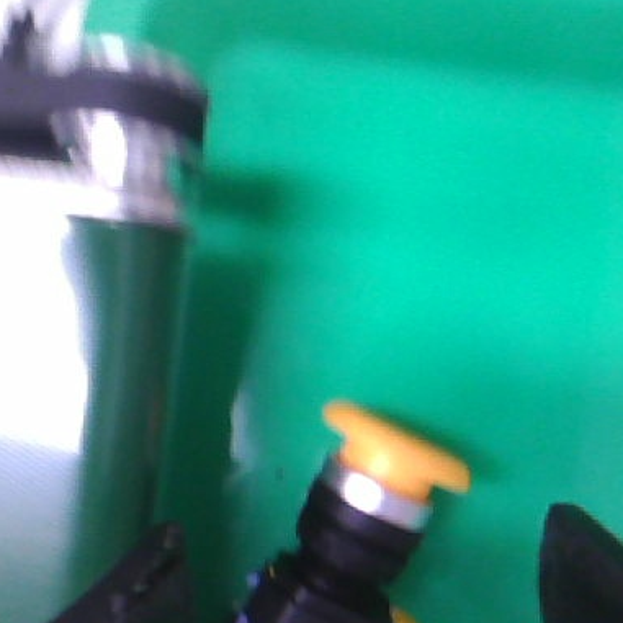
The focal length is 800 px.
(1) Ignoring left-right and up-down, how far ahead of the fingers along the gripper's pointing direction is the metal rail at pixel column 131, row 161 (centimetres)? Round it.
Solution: 5 centimetres
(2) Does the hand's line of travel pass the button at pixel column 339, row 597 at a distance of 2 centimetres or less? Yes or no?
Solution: no
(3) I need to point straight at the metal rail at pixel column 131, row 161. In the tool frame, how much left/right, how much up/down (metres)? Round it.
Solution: left: 0.04 metres / up: 0.05 metres
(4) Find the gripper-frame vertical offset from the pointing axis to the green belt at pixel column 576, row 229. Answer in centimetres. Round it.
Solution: up: 3 centimetres
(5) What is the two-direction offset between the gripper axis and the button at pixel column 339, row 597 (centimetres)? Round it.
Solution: left: 1 centimetre / down: 4 centimetres
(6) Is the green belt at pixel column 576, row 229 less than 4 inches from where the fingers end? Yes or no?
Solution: no
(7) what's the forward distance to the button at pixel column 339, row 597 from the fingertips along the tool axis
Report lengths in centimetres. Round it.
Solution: 5 centimetres
